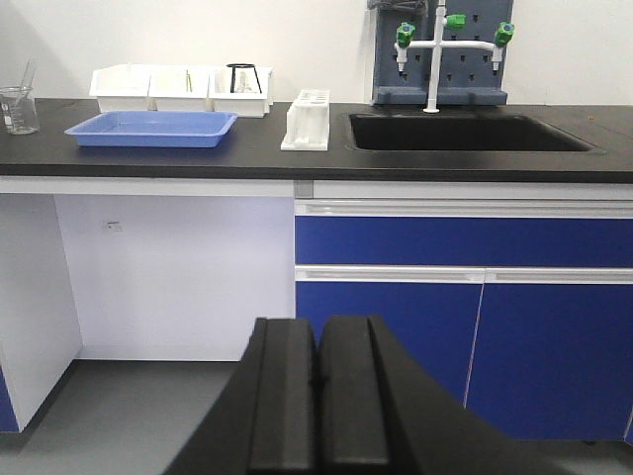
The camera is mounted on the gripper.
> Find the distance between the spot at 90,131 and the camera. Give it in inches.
about 43.4 in
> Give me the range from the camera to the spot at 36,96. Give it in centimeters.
about 161.2 cm
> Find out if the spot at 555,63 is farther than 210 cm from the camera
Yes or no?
no
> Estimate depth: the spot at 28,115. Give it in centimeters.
about 112.7 cm
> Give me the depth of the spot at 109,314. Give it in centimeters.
about 148.8 cm
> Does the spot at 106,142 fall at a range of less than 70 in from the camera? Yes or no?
yes
